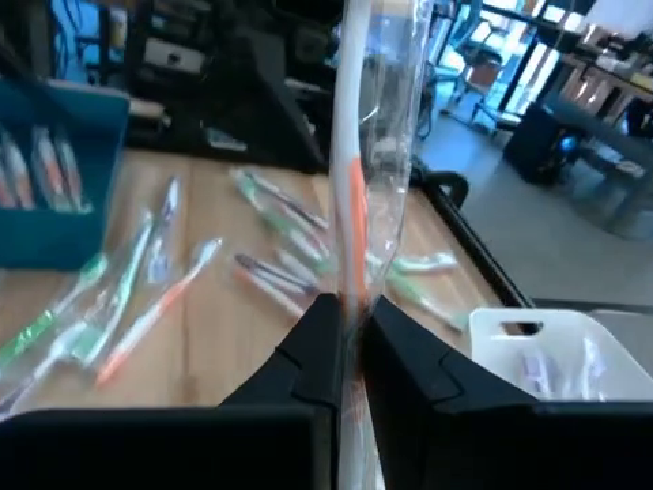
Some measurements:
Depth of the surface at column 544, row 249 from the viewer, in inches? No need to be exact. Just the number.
100
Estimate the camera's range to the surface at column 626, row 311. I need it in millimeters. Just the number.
2241
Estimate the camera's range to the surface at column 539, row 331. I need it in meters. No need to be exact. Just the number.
0.39
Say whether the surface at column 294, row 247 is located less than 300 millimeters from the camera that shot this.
No
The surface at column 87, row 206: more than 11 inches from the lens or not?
Yes
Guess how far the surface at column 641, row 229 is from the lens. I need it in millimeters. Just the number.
3053
